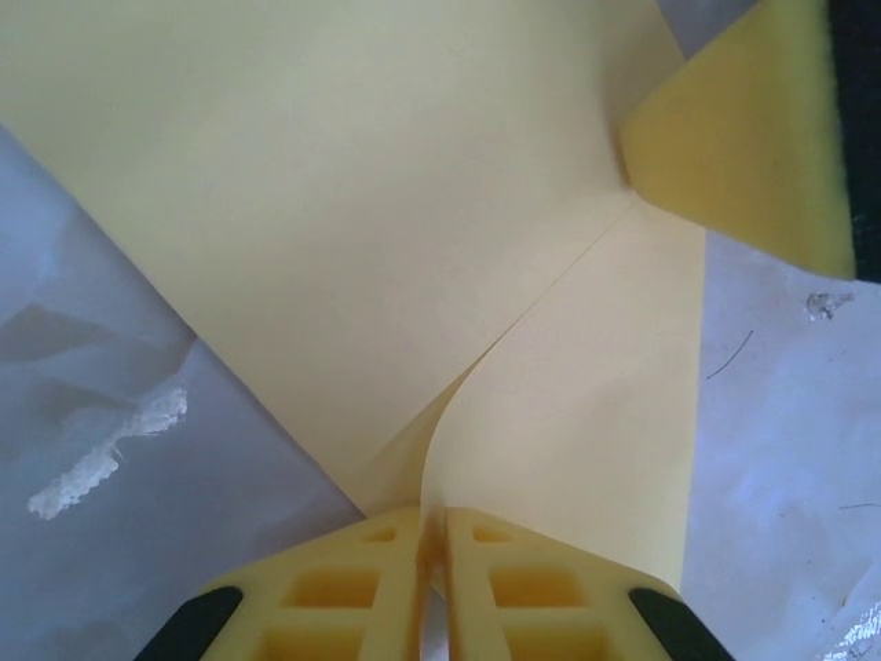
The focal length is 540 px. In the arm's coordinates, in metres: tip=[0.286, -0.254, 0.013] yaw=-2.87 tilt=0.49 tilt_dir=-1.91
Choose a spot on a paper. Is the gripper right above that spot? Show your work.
Paper: at (350, 185)
Where the gripper would land: (434, 530)
Error right in the image ~ -0.015 m
Error up in the image ~ 0.058 m
Image right, in the arm's axes = (cos(yaw), sin(yaw)) = (cos(-2.87), sin(-2.87)) = (-0.963, -0.268)
Image up, in the arm's axes = (-sin(yaw), cos(yaw)) = (0.268, -0.963)
Move = error right * image right + error up * image up = -0.015 * (-0.963, -0.268) + 0.058 * (0.268, -0.963) = (0.030, -0.052) m
Target = tip + move = (0.286, -0.254) + (0.030, -0.052) = (0.316, -0.306) m
Length of the move = sqrt(0.030**2 + (-0.052)**2) = 0.060 m
Lined up (within 0.02 m)? 0.060 >= 0.02, so no
